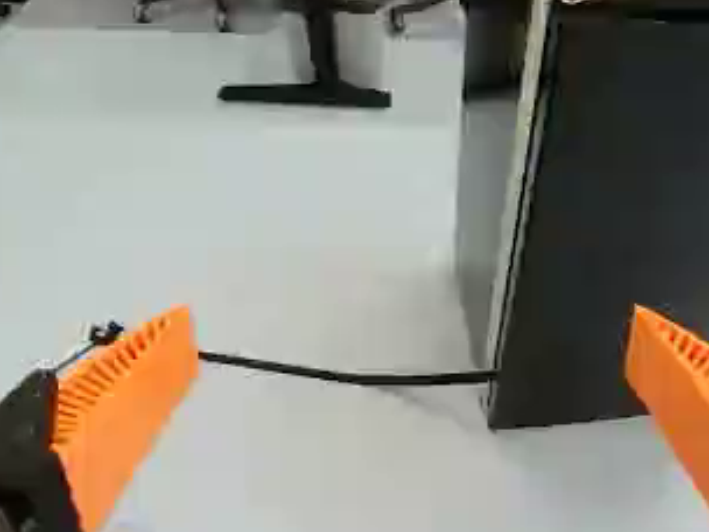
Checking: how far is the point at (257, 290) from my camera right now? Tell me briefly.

The camera is separated from the point at (257, 290) by 1.256 metres.

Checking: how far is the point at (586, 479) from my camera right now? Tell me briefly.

The camera is separated from the point at (586, 479) by 0.920 metres.

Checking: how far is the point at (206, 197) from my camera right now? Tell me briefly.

The camera is separated from the point at (206, 197) by 1.492 metres.

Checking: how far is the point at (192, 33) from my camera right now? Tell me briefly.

The camera is separated from the point at (192, 33) by 2.196 metres.

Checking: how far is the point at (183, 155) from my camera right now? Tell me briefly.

The camera is separated from the point at (183, 155) by 1.632 metres.

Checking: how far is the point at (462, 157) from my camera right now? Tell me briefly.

The camera is separated from the point at (462, 157) by 0.976 metres.

